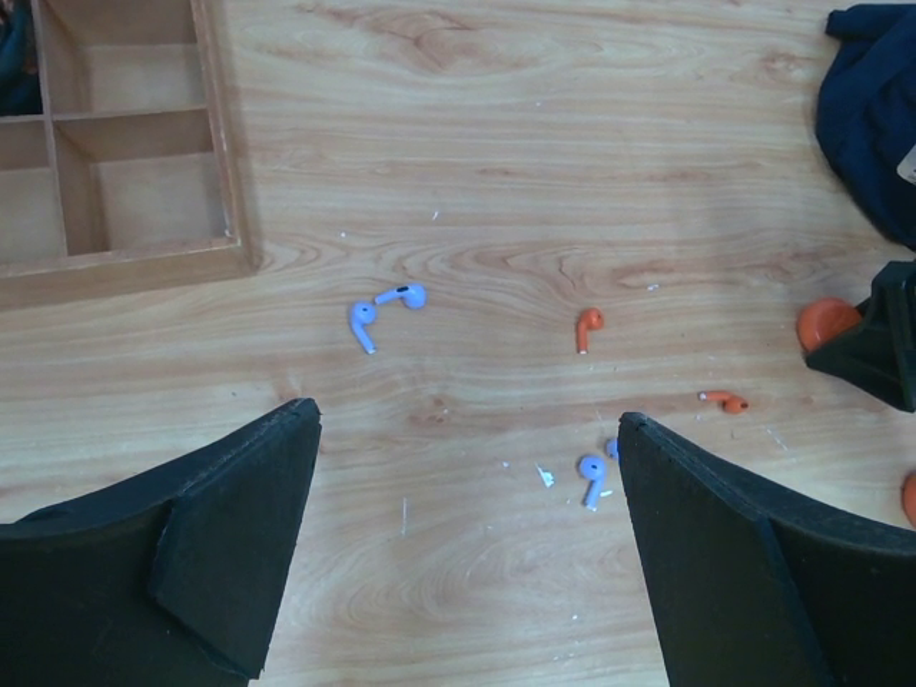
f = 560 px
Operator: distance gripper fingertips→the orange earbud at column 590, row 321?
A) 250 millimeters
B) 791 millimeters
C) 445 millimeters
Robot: A) 250 millimeters
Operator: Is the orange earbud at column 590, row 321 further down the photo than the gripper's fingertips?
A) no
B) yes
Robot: A) no
